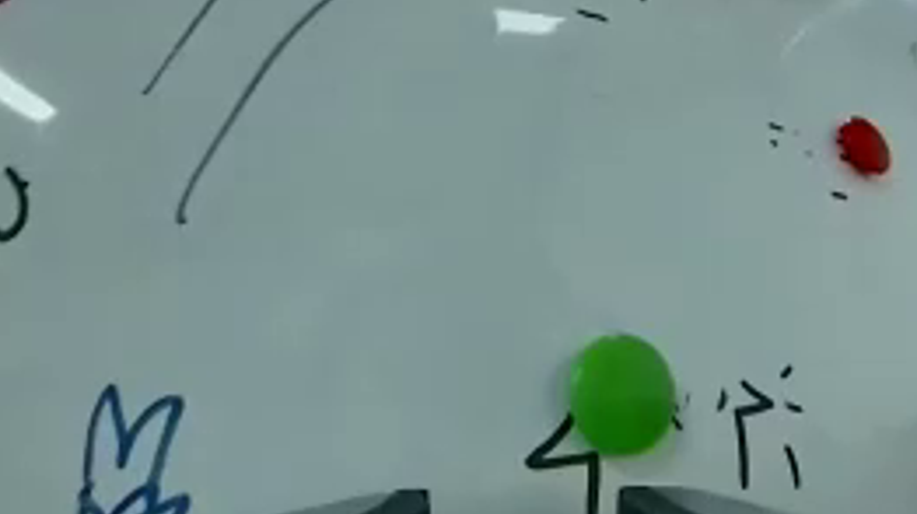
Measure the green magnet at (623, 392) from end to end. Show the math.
Real span ≈ 3.0 cm
Endpoints: (623, 333), (623, 456)
Apparent span = 456 − 333 = 123 px
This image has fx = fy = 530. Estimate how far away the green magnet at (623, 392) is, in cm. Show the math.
Distance = focal length × real span ÷ apparent span = 530 × 3.0 ÷ 123 = 12.9 cm
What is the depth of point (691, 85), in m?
0.196
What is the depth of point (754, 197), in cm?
18.2
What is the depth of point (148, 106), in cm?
12.3
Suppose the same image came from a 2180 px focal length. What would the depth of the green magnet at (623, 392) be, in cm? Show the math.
Distance = focal length × real span ÷ apparent span = 2180 × 3.0 ÷ 123 = 53.2 cm
